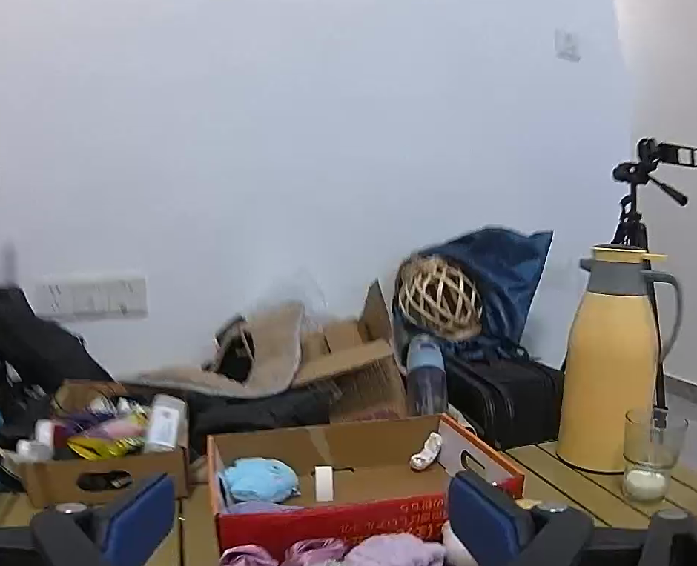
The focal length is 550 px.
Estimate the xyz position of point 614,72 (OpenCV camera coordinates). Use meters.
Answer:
(0.844, -0.687, 1.530)

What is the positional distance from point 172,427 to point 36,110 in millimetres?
883

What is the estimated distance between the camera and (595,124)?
4.975 ft

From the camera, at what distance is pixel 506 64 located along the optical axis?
55.78 inches

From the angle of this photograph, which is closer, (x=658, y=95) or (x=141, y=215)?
(x=141, y=215)

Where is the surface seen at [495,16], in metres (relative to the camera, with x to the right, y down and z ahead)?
(0.418, -0.757, 1.398)

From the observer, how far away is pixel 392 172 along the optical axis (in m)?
1.35

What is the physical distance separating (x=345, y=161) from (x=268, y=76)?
276 millimetres

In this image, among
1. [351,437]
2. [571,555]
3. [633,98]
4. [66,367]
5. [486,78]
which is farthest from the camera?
[633,98]

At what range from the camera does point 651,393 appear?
69.3cm

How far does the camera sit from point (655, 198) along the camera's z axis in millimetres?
2495

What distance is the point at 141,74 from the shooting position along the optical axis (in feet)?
3.80

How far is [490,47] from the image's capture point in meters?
1.40

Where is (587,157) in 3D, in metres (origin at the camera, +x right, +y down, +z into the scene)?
(0.709, -0.385, 1.514)

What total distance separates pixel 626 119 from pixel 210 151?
1.26m

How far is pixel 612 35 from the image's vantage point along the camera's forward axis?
1.52 meters

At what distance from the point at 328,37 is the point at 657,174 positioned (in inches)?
78.51

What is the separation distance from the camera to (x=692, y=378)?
2.30 meters

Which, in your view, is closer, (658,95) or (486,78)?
(486,78)

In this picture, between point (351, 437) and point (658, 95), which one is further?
point (658, 95)

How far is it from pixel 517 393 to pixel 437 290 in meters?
0.30

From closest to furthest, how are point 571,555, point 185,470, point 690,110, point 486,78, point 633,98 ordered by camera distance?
1. point 571,555
2. point 185,470
3. point 486,78
4. point 690,110
5. point 633,98

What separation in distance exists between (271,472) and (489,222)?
0.99 metres
